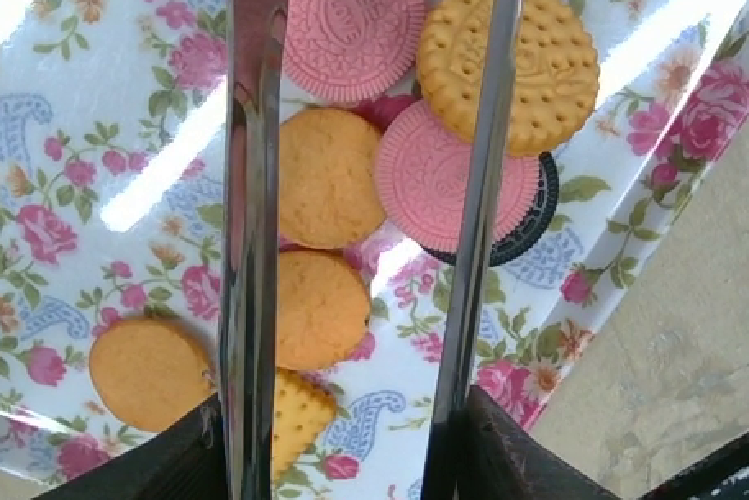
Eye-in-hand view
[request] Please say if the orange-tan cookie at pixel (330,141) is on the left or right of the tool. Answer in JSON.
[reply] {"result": "left"}
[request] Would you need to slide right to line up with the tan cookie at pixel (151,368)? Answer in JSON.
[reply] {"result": false}
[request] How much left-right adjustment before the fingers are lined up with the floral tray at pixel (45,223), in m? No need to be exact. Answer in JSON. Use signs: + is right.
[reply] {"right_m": -0.10}
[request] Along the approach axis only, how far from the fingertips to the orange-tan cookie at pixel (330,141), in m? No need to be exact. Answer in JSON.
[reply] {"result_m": 0.08}
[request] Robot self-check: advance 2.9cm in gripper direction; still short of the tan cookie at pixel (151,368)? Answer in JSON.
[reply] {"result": true}
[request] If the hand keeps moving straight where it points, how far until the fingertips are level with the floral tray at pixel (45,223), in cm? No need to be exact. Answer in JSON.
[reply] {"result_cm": 8}
